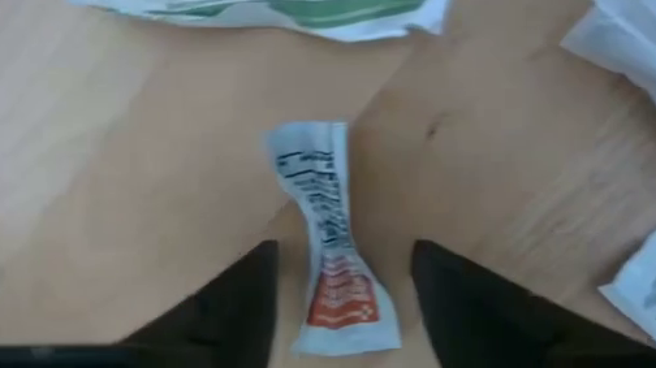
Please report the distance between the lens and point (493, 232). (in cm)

about 10.0 cm

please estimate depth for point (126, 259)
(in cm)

about 10.1 cm

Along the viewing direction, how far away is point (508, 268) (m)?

about 0.102 m

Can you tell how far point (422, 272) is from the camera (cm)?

about 10.0 cm

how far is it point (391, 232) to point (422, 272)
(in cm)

about 1.2 cm

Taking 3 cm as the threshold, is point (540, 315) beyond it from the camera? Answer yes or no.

yes

